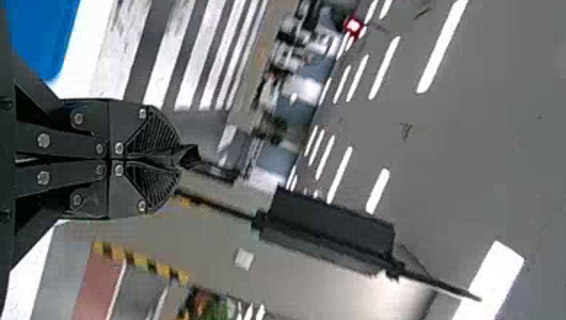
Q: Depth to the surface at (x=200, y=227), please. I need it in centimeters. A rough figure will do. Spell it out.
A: Two hundred thirty-three centimetres.
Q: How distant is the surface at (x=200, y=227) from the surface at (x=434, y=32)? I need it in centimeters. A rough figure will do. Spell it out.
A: Four hundred twenty-seven centimetres.
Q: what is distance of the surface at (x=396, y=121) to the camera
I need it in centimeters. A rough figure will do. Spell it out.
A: Four hundred sixty-eight centimetres.
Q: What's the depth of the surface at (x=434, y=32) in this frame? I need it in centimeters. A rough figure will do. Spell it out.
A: Four hundred fifty-four centimetres.
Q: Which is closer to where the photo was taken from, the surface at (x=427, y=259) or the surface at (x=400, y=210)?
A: The surface at (x=427, y=259).
